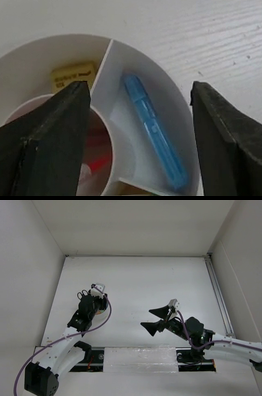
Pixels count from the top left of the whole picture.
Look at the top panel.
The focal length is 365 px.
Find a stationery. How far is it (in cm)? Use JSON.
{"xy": [153, 132], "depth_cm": 21.2}
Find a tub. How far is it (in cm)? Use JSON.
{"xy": [45, 46], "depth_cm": 22.2}
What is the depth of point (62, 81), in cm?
24.1
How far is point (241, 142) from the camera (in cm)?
8.3
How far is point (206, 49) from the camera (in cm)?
31.1
